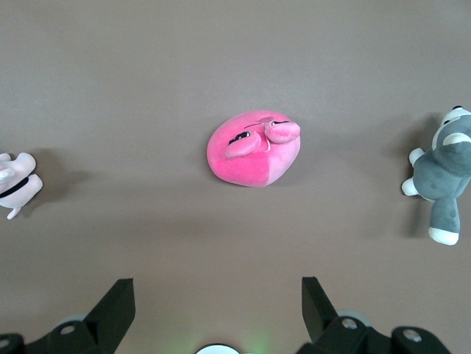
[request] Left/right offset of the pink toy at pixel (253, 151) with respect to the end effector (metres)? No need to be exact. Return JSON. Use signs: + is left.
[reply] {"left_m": -0.04}
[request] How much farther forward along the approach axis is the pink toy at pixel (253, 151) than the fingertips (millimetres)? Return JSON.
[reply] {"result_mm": 341}
